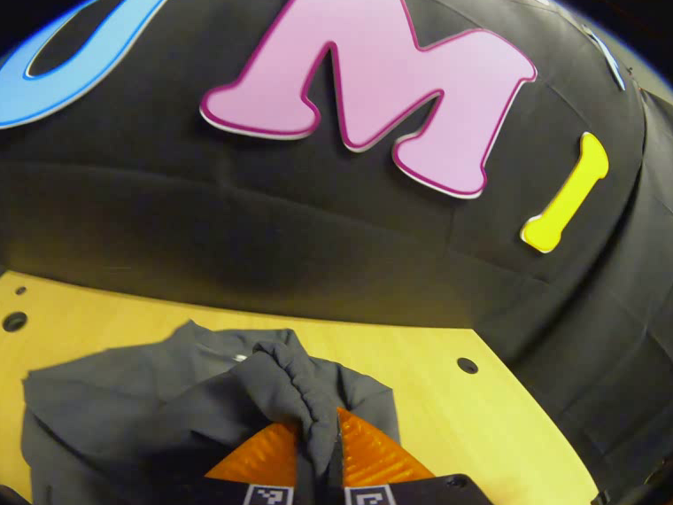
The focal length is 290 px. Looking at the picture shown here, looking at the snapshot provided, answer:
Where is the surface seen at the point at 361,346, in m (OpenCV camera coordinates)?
(0.046, 0.187, 0.471)

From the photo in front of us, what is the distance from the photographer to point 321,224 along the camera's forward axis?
1.145ft

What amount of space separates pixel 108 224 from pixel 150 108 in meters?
0.173

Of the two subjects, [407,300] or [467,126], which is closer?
[467,126]

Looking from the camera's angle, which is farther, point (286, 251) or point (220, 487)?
point (286, 251)

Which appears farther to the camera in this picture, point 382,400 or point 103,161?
point 382,400

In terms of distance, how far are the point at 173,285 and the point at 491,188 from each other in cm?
48.8

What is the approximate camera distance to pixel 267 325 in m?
0.450

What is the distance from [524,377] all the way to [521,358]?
7.2 cm

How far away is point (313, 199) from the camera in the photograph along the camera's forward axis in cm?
32.5

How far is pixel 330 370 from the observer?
14.96 inches

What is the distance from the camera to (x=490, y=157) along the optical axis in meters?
0.316

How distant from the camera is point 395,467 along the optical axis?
0.072 meters

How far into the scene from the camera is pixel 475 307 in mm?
548

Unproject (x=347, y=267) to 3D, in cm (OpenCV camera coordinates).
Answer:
(1.6, 2.4, 40.6)

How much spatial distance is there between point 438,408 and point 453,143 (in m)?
0.439

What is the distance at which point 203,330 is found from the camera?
14.85 inches

